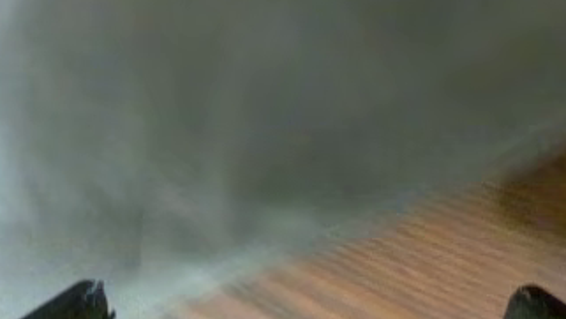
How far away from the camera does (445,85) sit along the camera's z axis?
4.66 inches

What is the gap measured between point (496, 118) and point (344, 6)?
4.2 cm

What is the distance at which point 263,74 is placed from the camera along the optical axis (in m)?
0.142

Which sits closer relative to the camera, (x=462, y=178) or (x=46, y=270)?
(x=462, y=178)

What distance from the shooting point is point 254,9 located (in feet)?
0.459

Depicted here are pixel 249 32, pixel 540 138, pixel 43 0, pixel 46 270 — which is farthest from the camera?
pixel 46 270

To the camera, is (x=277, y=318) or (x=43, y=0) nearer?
(x=277, y=318)

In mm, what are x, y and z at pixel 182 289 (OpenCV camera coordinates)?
(-29, 37, 171)

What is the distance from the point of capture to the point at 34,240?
205 millimetres

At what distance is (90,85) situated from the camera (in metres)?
0.176

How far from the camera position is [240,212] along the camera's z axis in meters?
0.154

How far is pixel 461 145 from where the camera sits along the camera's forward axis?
119mm

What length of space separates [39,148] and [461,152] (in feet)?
0.463

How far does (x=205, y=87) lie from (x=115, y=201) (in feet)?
0.170

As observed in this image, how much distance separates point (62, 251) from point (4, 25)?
0.259 feet

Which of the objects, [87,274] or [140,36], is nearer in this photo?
[140,36]

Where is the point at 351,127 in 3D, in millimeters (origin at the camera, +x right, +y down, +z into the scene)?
(16, -8, 132)

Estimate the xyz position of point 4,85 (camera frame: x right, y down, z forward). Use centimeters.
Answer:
(-9.6, -2.6, 20.0)

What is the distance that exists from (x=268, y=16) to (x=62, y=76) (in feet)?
0.264

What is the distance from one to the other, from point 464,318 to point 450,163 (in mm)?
34

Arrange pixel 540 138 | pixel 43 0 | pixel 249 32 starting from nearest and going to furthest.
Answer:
pixel 540 138, pixel 249 32, pixel 43 0

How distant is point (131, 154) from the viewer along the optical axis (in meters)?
0.172

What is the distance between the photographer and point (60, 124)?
187mm
